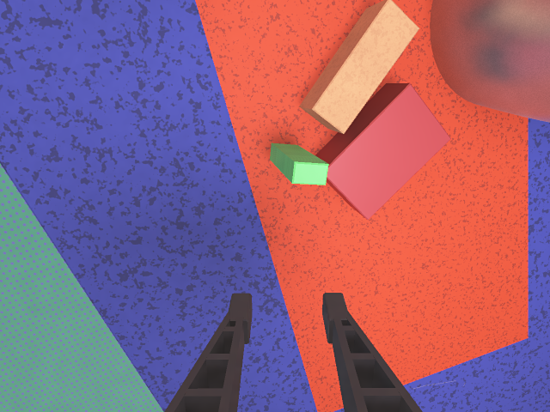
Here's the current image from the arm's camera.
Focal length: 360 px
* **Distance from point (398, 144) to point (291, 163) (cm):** 9
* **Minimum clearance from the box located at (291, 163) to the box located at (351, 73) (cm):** 2
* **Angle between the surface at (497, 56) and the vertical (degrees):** 4
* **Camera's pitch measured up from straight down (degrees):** 21
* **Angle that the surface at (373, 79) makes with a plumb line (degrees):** 90
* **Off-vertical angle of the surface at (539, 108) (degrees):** 4
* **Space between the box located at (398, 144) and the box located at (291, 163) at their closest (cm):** 1
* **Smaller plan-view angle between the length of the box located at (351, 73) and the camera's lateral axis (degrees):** 54
